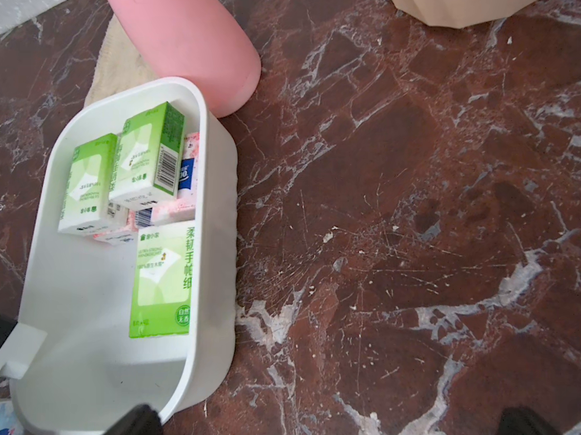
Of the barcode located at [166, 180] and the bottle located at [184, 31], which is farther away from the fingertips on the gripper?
The bottle.
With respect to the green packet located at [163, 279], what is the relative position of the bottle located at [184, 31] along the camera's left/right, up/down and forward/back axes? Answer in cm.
Right by 0.1 centimeters; up by 17.3 centimeters; forward by 3.1 centimeters.
